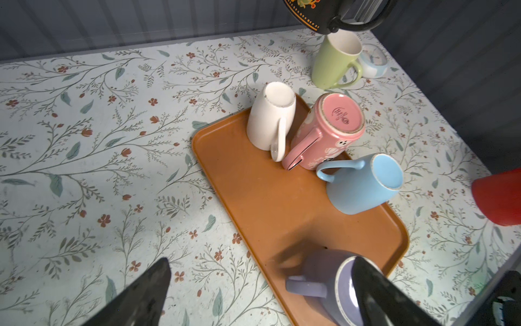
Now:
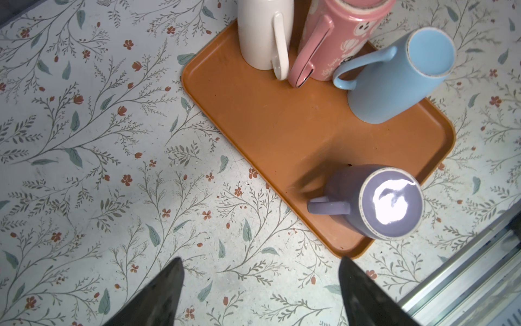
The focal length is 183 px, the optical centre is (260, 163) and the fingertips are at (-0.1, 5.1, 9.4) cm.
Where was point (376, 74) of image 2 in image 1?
[349, 176]
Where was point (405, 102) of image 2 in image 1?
[371, 202]
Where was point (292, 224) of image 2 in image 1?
[267, 302]
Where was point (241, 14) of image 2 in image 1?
[254, 108]
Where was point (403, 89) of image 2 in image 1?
[369, 192]
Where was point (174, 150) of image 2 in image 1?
[165, 200]
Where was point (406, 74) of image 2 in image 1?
[371, 181]
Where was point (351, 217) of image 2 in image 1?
[326, 301]
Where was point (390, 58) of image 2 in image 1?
[360, 167]
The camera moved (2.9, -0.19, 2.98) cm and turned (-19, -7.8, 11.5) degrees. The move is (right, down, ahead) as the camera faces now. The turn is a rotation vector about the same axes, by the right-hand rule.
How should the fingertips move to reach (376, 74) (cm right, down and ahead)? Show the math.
Match in image 1: (349, 176)
Lens distortion: small, but non-square pixels can throw off triangulation
Depth by eye ~ 23.4 cm
Right of the camera ~ 14.8 cm
Down from the camera ~ -10.6 cm
From the fingertips = (right, down, depth) - fingertips = (14.8, -10.6, 23.4) - (-0.1, 5.1, 9.4) = (14.9, -15.7, 14.0) cm
Between the fingers? no
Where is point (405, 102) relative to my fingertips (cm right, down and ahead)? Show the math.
Match in image 1: (371, 202)
Lens distortion: small, but non-square pixels can throw off triangulation
Depth by eye ~ 23.1 cm
Right of the camera ~ 18.3 cm
Down from the camera ~ -7.1 cm
From the fingertips = (right, down, depth) - fingertips = (18.3, -7.1, 23.1) - (-0.1, 5.1, 9.4) = (18.4, -12.2, 13.7) cm
Between the fingers? no
